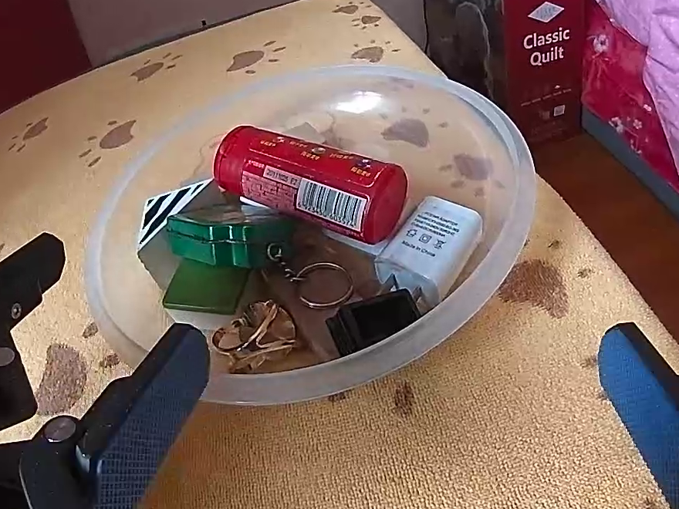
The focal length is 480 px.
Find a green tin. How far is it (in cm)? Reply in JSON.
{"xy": [219, 237], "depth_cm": 18.9}
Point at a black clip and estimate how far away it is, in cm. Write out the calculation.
Position in the image: (377, 318)
Endpoints: (331, 337), (416, 302)
Span in pixels = √((416 − 331)² + (337 − 302)²) = 92 px
Actual span ≈ 3.3 cm
Distance from the camera = focal length × actual span / span in pixels = 480 × 3.3 / 92 = 17.2 cm
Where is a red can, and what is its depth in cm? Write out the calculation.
Position in the image: (312, 183)
Endpoints: (300, 217), (320, 144)
Span in pixels = √((320 − 300)² + (217 − 144)²) = 76 px
Actual span ≈ 3.2 cm
Distance from the camera = focal length × actual span / span in pixels = 480 × 3.2 / 76 = 20.2 cm
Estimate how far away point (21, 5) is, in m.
0.91
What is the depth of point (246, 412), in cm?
16.6
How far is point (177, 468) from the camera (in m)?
0.15
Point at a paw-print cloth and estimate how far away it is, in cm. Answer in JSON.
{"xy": [404, 480], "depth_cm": 14.1}
